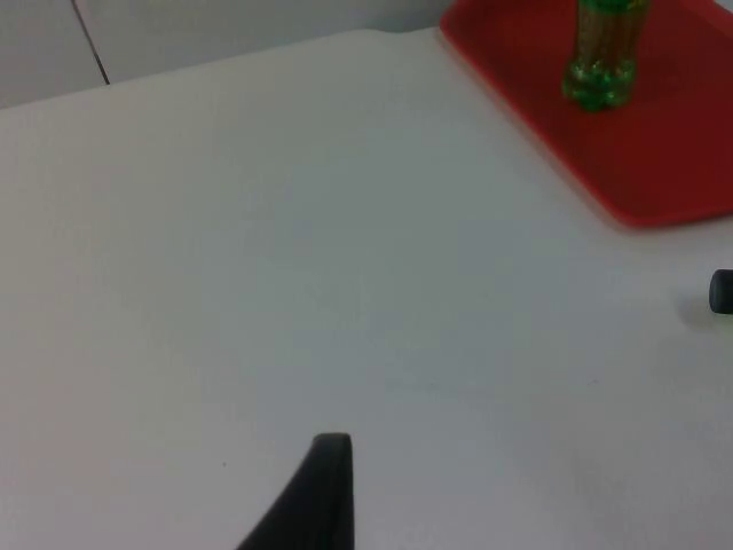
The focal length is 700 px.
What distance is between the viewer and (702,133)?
59.6 cm

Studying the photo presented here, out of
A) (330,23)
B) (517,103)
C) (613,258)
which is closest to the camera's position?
(613,258)

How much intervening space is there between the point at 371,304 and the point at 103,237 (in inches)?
9.22

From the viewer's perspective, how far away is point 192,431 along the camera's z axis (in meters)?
0.45

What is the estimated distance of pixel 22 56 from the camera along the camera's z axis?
67.1 centimetres

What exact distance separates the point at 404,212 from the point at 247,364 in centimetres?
18.1

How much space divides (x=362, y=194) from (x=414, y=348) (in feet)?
0.54

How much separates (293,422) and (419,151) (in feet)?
0.92

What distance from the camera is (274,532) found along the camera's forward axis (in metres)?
0.08

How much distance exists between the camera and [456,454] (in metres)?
0.43

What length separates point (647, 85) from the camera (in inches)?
25.40

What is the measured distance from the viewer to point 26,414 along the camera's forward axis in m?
0.47

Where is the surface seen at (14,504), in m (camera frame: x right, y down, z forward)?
(-0.216, 0.131, 0.429)

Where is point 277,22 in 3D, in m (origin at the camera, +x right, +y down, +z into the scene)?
(-0.095, -0.270, 0.719)

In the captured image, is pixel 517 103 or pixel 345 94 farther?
pixel 345 94

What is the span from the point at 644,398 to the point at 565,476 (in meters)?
0.08

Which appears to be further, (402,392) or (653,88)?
(653,88)

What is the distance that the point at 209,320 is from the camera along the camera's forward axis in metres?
0.51

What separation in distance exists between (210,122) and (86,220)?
0.502ft

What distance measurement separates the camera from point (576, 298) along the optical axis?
0.50m

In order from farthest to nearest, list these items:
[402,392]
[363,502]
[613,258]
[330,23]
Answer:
[330,23], [613,258], [402,392], [363,502]

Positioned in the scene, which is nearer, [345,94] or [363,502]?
[363,502]

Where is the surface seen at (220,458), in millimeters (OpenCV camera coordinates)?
(-93, 106, 438)
